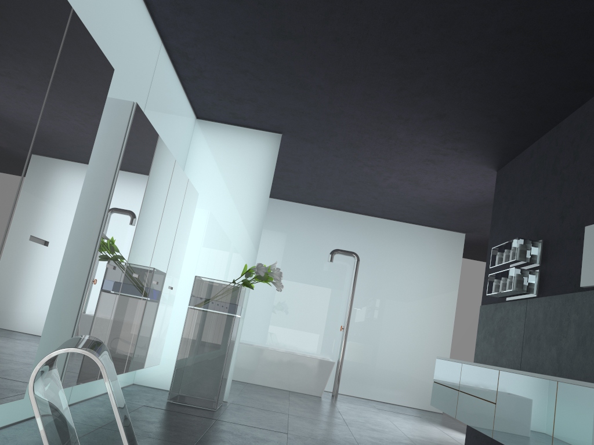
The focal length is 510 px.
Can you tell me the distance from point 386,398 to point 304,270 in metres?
3.09

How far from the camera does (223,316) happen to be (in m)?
6.14

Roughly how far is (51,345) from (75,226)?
0.88 metres

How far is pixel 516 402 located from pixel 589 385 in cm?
94

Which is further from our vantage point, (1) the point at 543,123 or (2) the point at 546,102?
(1) the point at 543,123

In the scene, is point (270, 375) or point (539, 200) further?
point (270, 375)

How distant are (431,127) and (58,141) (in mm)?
4571

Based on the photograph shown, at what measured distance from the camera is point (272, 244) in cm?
1099

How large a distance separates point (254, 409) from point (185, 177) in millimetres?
3078

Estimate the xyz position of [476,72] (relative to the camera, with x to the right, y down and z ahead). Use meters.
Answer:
(1.72, -1.55, 4.94)

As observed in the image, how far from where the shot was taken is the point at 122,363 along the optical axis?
489cm

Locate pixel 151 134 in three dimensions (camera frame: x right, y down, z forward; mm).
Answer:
(-1275, -875, 4512)

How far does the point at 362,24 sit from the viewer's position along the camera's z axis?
453cm

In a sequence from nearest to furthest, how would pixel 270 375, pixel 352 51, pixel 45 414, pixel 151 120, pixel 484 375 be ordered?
pixel 45 414, pixel 484 375, pixel 352 51, pixel 151 120, pixel 270 375

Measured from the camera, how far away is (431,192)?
8772mm

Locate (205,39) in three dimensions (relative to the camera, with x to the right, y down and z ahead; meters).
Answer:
(-0.94, -2.00, 5.28)

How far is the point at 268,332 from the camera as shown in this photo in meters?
10.6

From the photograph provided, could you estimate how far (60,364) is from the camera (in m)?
3.67

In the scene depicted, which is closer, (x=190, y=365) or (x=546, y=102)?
(x=546, y=102)

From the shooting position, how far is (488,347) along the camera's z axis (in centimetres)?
641

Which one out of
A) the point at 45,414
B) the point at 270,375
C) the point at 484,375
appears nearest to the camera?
the point at 45,414

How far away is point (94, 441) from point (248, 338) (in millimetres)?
6868

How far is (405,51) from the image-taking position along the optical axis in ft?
15.8
